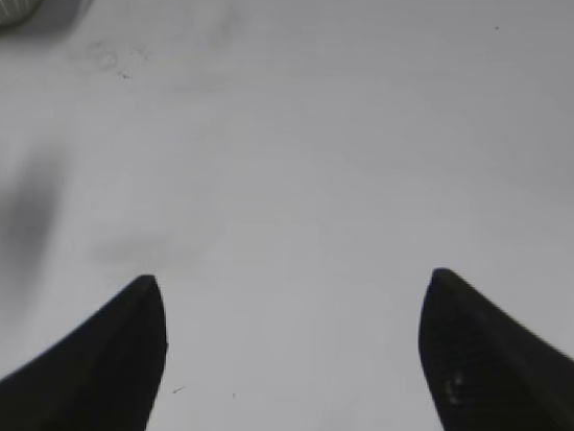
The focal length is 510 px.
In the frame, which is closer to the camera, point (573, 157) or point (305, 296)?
point (305, 296)

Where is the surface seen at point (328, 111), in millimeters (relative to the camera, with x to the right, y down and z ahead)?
(33, -84, 410)

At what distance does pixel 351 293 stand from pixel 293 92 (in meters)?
0.178

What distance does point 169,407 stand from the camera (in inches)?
11.61

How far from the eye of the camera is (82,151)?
1.247ft

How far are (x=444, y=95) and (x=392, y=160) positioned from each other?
0.084 m

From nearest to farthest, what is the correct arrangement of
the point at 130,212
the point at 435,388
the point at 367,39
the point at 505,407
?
the point at 505,407
the point at 435,388
the point at 130,212
the point at 367,39

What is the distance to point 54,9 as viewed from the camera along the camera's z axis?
0.453 meters

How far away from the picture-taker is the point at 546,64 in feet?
1.466

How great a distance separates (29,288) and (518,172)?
0.350 metres

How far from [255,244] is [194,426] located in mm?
117

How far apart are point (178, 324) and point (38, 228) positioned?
0.118 m

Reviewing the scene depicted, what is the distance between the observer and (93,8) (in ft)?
1.498

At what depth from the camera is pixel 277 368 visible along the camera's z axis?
0.307 m

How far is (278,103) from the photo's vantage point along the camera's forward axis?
1.351 feet

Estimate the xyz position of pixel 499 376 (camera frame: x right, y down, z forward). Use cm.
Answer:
(3.4, 2.6, 8.2)

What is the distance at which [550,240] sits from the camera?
0.359 metres

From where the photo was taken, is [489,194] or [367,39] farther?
[367,39]

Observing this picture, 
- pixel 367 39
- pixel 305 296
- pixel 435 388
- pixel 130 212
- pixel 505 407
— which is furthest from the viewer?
pixel 367 39

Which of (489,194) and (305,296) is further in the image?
(489,194)

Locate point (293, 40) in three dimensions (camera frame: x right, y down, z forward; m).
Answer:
(0.006, -0.154, 0.449)

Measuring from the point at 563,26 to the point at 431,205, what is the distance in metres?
0.250

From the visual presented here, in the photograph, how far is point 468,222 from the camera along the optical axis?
363 millimetres
